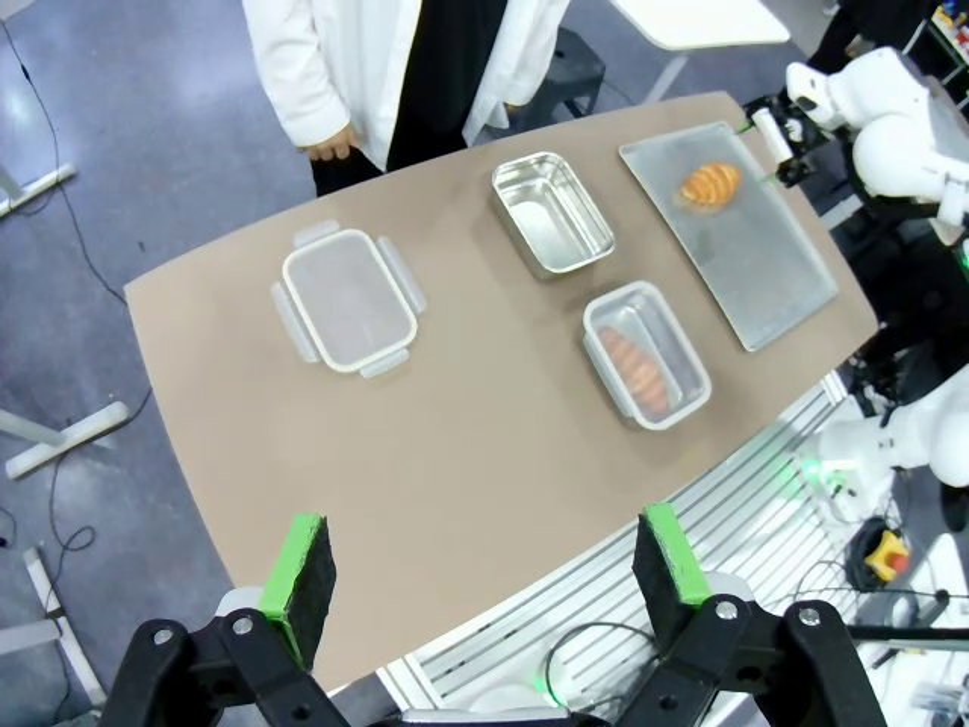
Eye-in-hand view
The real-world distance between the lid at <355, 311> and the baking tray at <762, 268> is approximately 68.8 cm.
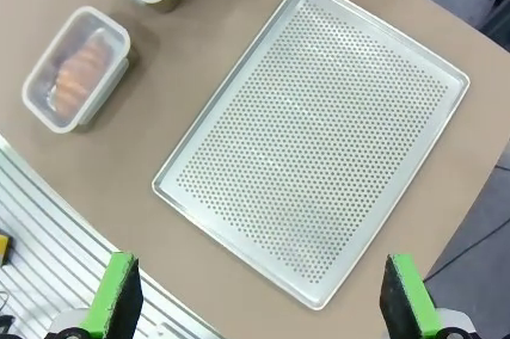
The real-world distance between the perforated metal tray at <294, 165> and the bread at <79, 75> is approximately 37.1 cm.
